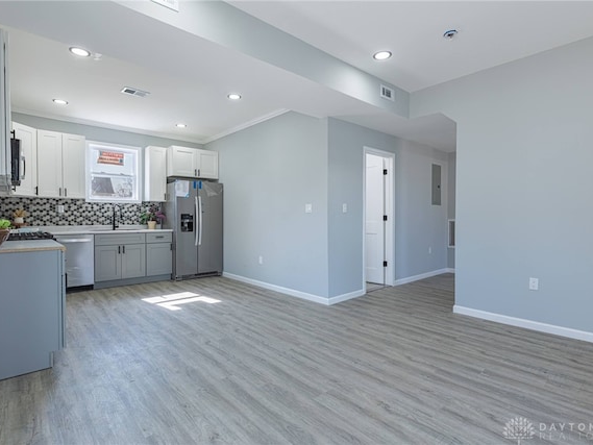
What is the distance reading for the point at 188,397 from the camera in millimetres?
1964

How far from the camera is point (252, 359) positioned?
2.51 meters

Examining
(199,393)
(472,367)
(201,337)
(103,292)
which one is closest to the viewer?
(199,393)

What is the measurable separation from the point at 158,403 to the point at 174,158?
4545 millimetres

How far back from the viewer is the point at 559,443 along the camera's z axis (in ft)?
5.42

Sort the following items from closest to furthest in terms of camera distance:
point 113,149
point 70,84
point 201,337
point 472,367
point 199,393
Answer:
point 199,393 → point 472,367 → point 201,337 → point 70,84 → point 113,149

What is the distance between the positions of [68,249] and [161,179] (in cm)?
184

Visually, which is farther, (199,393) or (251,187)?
(251,187)

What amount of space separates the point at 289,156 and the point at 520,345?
3.32 metres

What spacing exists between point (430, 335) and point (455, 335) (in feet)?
0.76

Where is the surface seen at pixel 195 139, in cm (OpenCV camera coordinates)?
(-197, -162, 625)

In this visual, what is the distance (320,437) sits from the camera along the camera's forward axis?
1635mm

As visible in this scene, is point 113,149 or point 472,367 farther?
point 113,149

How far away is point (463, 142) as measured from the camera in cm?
372

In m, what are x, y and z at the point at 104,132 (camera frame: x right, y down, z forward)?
(-3.20, -1.50, 5.32)

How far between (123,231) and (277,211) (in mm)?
2482

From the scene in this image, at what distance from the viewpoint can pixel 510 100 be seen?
3374mm

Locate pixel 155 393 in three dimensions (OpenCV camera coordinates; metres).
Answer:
(-0.88, 1.06, 2.00)

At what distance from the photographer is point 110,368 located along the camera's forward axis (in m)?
2.32

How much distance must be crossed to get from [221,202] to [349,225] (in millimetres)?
2581

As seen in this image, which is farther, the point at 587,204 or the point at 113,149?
the point at 113,149

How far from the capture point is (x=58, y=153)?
473 centimetres

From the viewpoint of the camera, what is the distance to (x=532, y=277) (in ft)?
10.7
